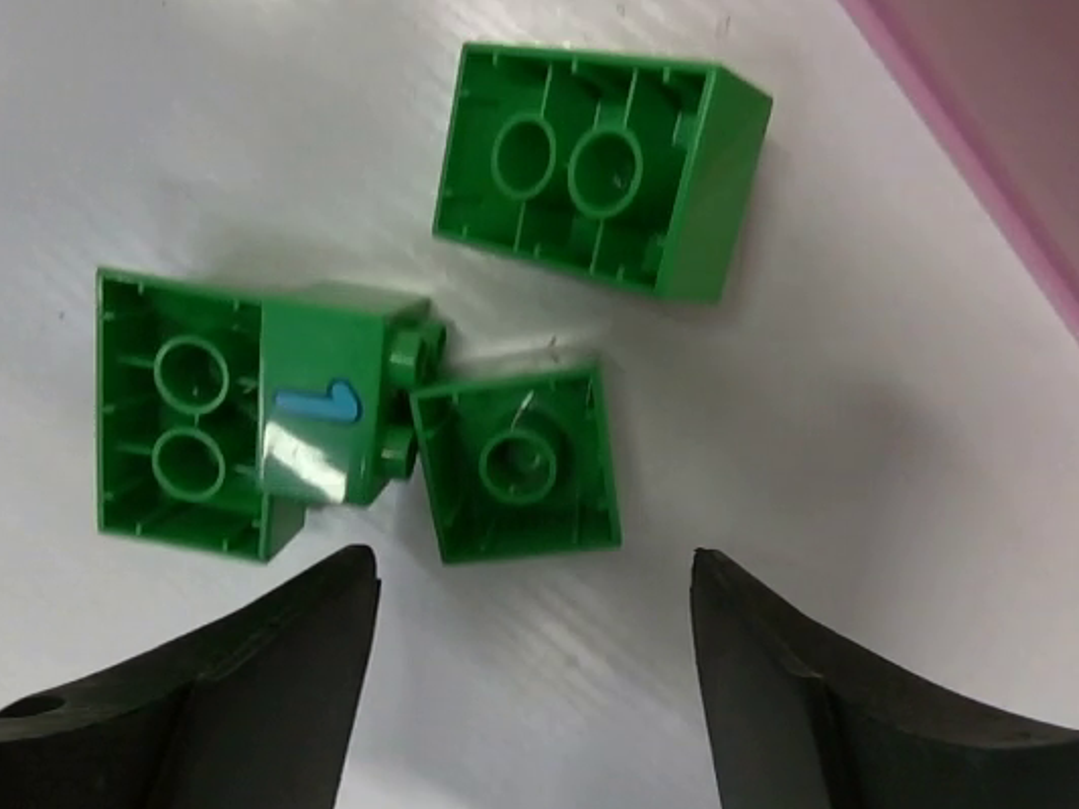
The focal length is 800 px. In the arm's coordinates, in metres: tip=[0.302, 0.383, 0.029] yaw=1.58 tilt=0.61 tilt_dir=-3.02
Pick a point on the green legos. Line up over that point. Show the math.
Green legos: at (514, 467)
Going straight down, the gripper lands at: (537, 545)
Gap right in the image ≈ -0.002 m
Gap up in the image ≈ 0.021 m
Image right, in the arm's axes = (cos(yaw), sin(yaw)) = (cos(1.58), sin(1.58)) = (-0.009, 1.000)
Image up, in the arm's axes = (-sin(yaw), cos(yaw)) = (-1.000, -0.009)
Move = gap right × image right + gap up × image up = -0.002 × (-0.009, 1.000) + 0.021 × (-1.000, -0.009) = (-0.021, -0.002) m
Goal = tip + move = (0.302, 0.383) + (-0.021, -0.002) = (0.281, 0.381) m
Distance to move = √((-0.021)² + (-0.002)²) = 0.021 m
Lined up before moving (within 0.02 m)? 0.021 ≥ 0.02, so no
